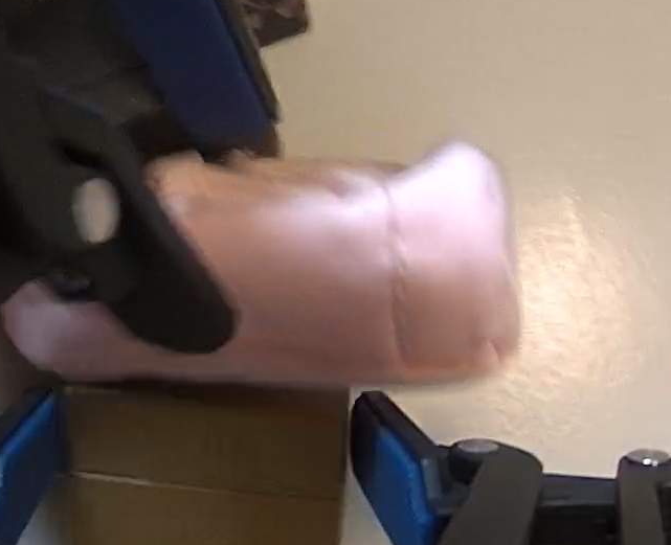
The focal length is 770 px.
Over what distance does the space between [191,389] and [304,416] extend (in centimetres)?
2.0

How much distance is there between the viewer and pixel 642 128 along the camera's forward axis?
21.9 cm

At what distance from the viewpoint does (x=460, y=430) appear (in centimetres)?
21.1

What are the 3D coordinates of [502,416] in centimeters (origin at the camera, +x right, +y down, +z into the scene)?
(4.7, 4.0, 21.2)

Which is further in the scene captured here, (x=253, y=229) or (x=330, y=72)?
(x=330, y=72)

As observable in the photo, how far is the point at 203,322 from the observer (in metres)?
0.125

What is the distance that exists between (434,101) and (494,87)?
0.018 m

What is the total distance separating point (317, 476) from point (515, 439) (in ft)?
0.317

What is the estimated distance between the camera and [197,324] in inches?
4.94

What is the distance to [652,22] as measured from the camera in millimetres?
221

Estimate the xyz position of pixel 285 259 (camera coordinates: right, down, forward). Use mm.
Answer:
(-8, -2, 133)

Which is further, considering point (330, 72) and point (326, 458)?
point (330, 72)

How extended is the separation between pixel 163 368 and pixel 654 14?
18.4cm

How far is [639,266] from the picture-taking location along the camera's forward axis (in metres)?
0.215

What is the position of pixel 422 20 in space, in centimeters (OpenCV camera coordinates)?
(2.7, -7.3, 22.3)

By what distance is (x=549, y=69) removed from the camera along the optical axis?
22.1 centimetres

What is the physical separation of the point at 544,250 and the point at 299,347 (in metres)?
0.105

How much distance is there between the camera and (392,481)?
0.367 feet

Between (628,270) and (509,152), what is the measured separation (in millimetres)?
48

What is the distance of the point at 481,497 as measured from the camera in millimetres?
87
